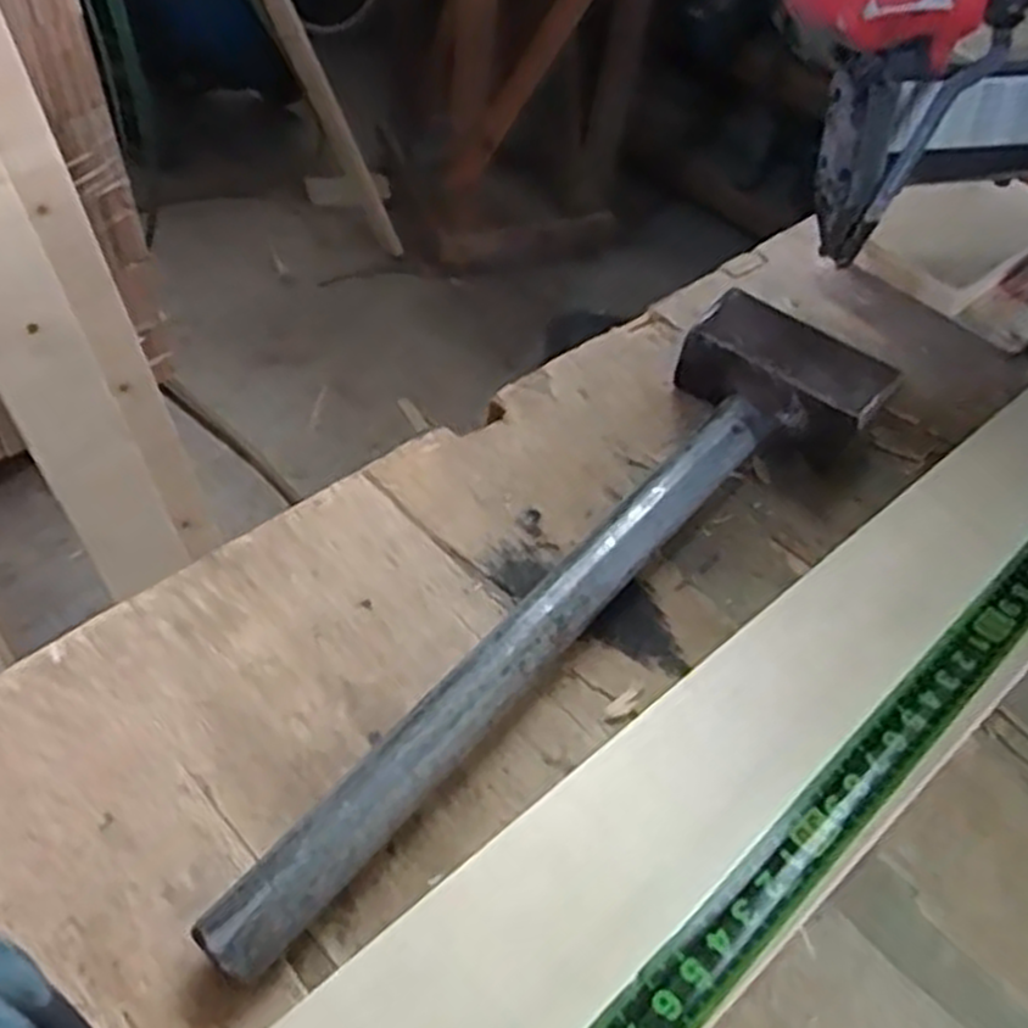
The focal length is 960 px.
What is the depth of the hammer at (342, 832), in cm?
32.0
